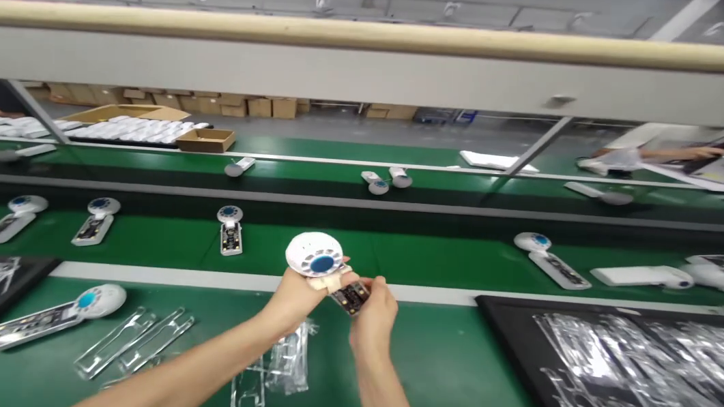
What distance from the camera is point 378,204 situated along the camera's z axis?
0.63 metres

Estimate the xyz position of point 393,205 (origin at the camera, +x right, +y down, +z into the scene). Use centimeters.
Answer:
(8.3, 0.7, 65.0)

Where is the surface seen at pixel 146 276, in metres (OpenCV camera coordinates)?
(-0.443, 0.207, 0.355)

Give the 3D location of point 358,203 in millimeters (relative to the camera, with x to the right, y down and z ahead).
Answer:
(-12, -2, 625)

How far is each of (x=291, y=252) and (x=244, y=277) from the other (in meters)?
0.34

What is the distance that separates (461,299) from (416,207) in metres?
0.29

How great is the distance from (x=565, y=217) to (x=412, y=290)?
0.54m

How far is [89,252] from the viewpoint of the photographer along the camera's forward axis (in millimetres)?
357

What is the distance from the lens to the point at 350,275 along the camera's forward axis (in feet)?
0.84

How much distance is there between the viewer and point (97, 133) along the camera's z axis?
0.68 m

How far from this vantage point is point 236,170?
691mm

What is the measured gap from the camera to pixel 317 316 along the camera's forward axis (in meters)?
0.40

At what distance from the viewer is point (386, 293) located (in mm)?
315

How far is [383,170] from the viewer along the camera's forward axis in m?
0.94

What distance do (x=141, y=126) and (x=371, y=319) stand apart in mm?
1470

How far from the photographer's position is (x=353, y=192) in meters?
0.87
